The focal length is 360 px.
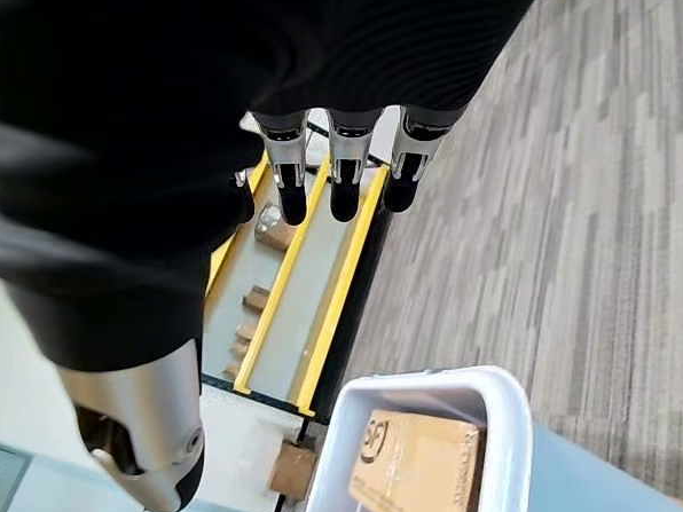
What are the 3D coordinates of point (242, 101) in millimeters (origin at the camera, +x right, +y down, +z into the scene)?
(-15, -24, 57)

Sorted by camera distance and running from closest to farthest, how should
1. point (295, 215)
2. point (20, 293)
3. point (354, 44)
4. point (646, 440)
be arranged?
point (20, 293)
point (354, 44)
point (295, 215)
point (646, 440)

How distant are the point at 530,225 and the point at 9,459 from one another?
82.83 inches

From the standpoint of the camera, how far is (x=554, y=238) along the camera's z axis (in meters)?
0.945

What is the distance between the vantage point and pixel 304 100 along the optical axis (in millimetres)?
83

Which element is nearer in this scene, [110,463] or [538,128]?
[110,463]

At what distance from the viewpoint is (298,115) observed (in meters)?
0.108

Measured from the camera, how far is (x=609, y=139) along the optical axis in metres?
0.901

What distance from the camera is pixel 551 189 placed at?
1.020 metres

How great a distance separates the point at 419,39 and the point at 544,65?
149.5 cm

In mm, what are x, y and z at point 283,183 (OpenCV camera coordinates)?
(-26, -32, 165)

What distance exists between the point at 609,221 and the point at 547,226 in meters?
0.173

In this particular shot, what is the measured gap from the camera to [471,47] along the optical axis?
0.075 meters

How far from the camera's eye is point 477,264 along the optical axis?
1.204 m

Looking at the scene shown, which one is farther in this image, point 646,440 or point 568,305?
point 568,305

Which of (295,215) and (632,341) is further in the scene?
(632,341)

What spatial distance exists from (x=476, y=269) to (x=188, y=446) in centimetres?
121.8

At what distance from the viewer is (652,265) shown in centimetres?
69.1

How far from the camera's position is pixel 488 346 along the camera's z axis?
3.314ft

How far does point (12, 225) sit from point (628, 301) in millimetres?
887

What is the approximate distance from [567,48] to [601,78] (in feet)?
0.826

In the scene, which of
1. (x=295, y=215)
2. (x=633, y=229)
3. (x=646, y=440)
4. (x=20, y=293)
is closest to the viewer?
(x=20, y=293)

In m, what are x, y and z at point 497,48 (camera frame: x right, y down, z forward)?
(0.033, -0.044, 0.081)
